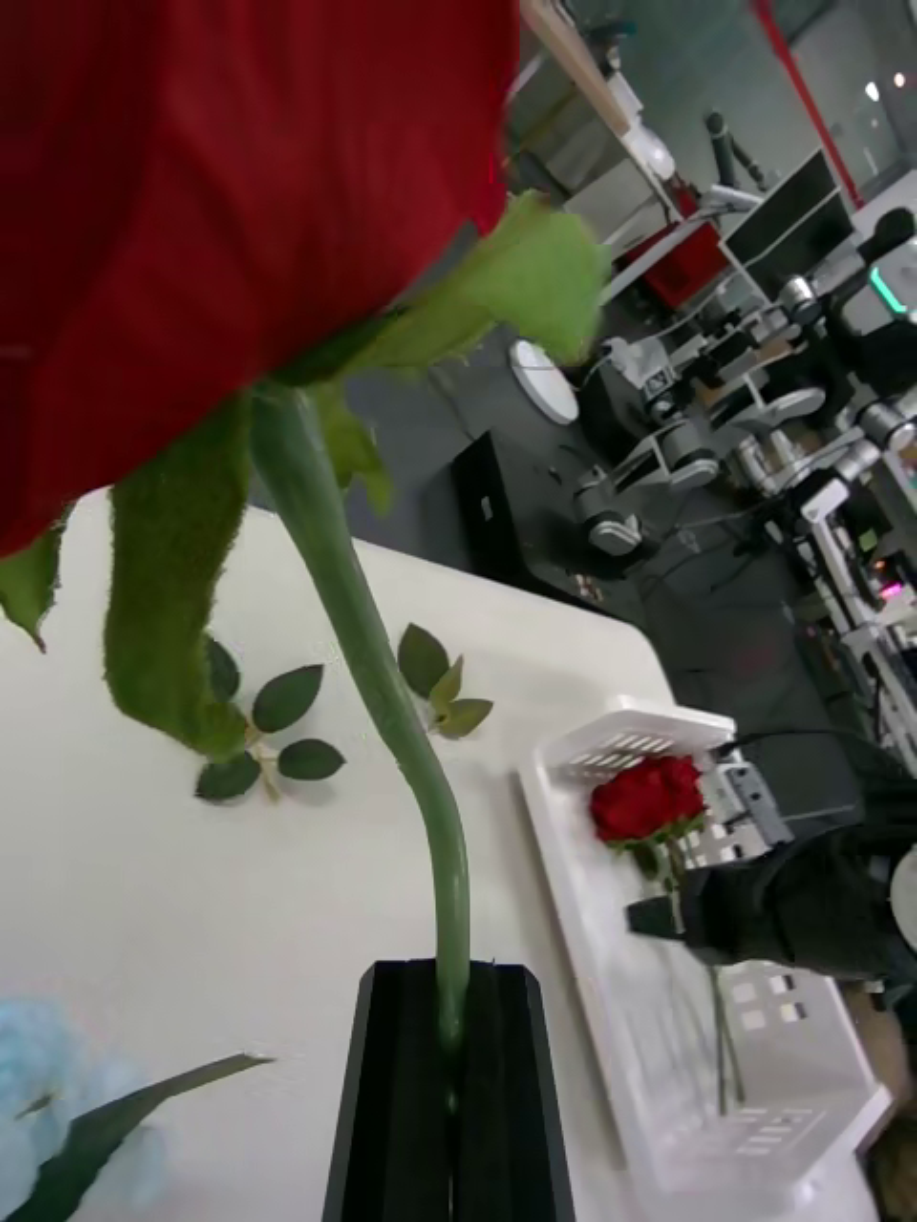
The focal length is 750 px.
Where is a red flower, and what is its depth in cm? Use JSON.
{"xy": [650, 795], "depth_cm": 70.0}
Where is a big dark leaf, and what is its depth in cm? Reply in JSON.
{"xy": [281, 701], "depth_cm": 49.6}
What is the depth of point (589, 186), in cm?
550.4
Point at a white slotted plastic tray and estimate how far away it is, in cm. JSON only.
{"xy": [807, 1083], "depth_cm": 67.5}
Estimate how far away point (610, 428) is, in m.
3.688
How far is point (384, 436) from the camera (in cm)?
236.0
